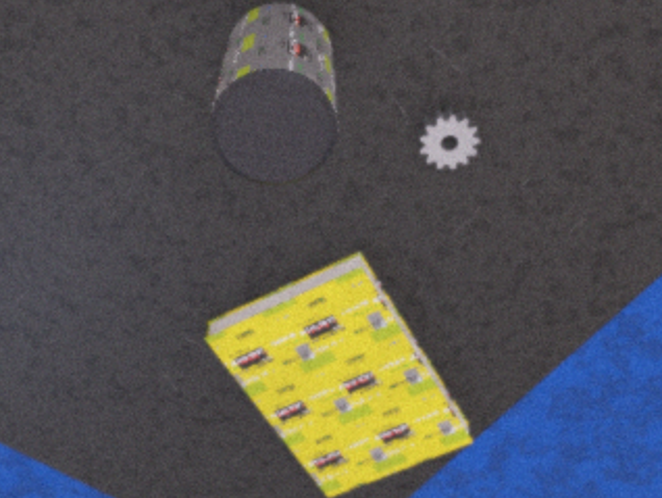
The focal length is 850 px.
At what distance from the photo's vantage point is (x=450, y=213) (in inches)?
23.72

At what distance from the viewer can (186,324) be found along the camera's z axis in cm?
64.9

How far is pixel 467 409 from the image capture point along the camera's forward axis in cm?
70.2

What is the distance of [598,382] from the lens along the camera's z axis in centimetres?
175.7

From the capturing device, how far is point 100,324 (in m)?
0.65

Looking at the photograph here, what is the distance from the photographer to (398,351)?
2.110 ft

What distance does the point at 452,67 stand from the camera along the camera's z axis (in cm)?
54.4
